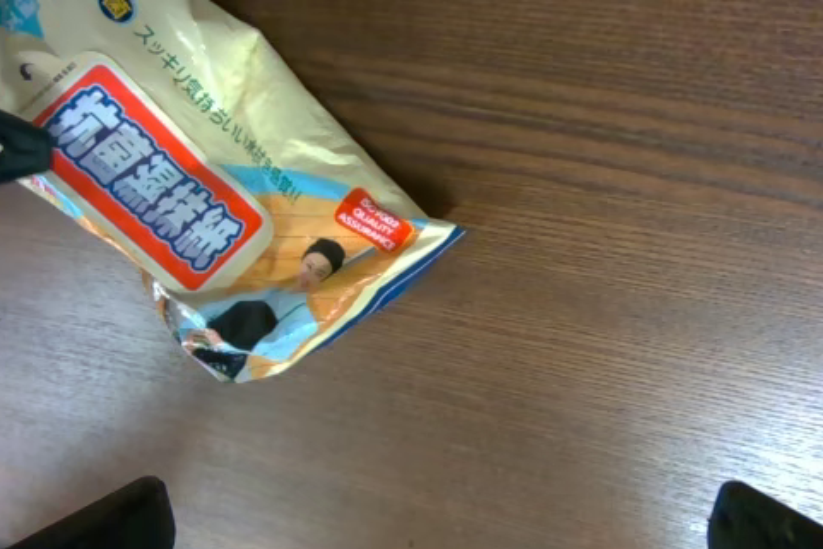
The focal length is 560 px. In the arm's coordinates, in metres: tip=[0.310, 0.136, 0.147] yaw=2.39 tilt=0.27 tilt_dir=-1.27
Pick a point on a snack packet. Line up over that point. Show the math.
Snack packet: at (213, 173)
Spot straight below the gripper: (526, 285)
Error right in the picture ≈ -0.127 m
Error up in the picture ≈ 0.047 m
Picture right, in the arm's axes = (cos(yaw), sin(yaw)) = (cos(2.39), sin(2.39)) = (-0.731, 0.683)
Picture up, in the arm's axes = (-sin(yaw), cos(yaw)) = (-0.683, -0.731)
Move = error right · picture right + error up · picture up = -0.127 · (-0.731, 0.683) + 0.047 · (-0.683, -0.731) = (0.061, -0.121) m
Target = tip + move = (0.310, 0.136) + (0.061, -0.121) = (0.371, 0.015) m
Distance to move = √(0.061² + (-0.121)²) = 0.136 m
Lined up to begin with (within 0.02 m)? 0.136 ≥ 0.02, so no
